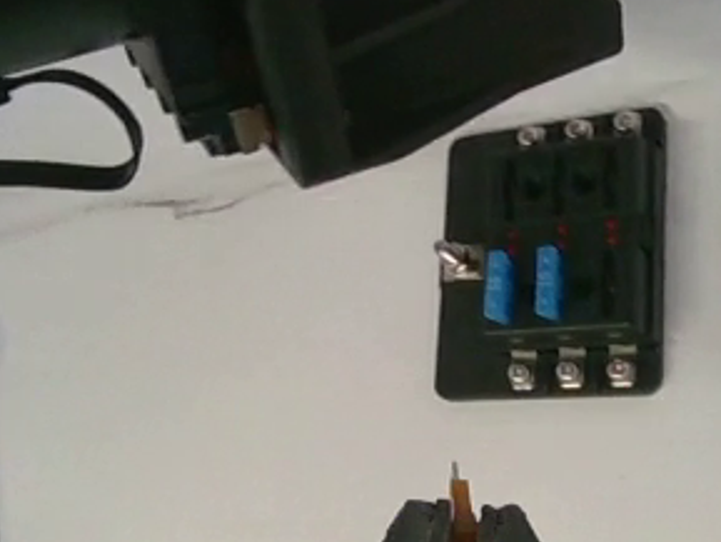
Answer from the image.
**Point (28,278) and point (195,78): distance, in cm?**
25.3

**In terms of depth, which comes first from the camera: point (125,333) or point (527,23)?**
point (527,23)

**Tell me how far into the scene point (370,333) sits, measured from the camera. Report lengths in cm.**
31.8

